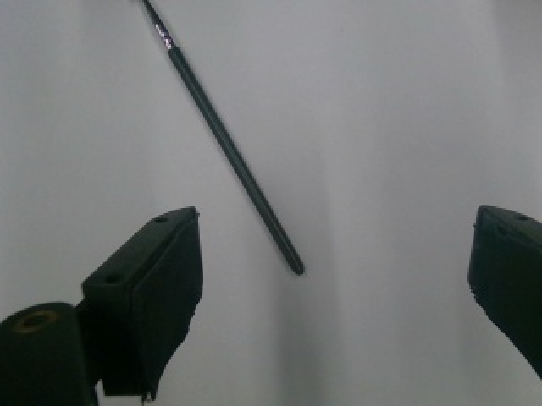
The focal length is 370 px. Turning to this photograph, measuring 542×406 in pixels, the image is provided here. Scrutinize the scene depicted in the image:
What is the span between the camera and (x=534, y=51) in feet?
0.551

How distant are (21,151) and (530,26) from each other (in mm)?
245

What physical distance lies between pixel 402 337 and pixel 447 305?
26mm

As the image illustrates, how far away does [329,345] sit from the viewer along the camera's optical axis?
0.161 m

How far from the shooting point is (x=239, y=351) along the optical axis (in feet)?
0.532

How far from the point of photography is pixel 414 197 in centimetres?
16.5

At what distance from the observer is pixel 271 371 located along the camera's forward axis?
0.529 ft

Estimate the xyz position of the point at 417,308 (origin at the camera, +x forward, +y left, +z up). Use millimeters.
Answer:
(161, -67, -48)

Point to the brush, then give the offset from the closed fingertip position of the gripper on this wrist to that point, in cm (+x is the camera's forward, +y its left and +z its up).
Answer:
[229, 148], offset (5.3, 3.7, 3.1)

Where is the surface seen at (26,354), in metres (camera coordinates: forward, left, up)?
(0.055, 0.034, -0.021)

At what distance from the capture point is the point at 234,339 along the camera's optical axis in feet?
0.533

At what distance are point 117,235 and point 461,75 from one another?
175 mm

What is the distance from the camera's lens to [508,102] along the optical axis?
6.56 inches

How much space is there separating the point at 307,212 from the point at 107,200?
88 mm

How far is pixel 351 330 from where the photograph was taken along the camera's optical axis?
162 mm
